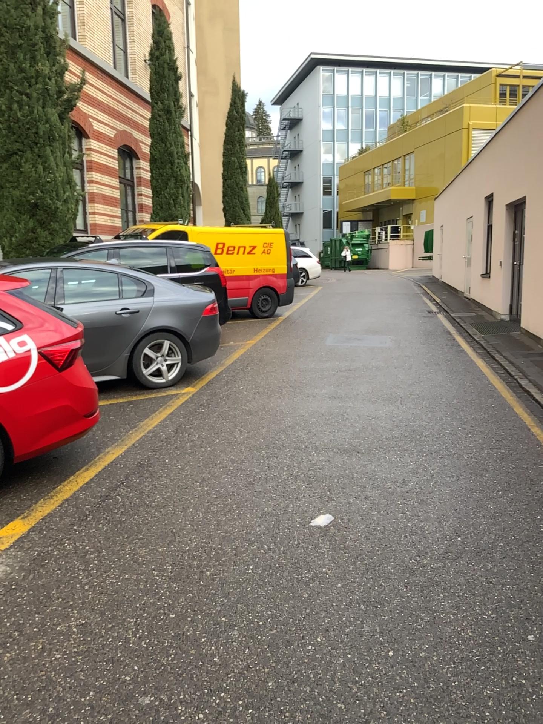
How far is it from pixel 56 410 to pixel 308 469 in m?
1.72

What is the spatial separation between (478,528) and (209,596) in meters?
1.56

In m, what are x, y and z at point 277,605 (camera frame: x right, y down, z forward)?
(0.03, 1.09, 2.62)

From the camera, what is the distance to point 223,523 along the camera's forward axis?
340 cm

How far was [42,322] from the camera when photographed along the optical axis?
385 cm

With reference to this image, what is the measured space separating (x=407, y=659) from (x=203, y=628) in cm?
81

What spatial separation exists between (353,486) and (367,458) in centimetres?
52

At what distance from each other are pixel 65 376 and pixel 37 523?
96 centimetres

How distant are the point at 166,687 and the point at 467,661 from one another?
112 centimetres

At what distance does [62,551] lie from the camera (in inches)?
121

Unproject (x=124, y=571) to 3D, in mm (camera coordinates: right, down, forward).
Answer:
(-700, 1043, 2898)

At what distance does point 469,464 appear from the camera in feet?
13.9

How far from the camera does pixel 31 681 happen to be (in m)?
2.18

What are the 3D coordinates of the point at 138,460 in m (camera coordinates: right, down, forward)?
(-0.95, 0.77, 4.35)

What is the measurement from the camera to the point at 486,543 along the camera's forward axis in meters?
3.18

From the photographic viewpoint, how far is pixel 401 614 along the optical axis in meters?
2.57

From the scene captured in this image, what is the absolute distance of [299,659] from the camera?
2293 mm

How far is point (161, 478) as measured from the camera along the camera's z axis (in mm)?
4043
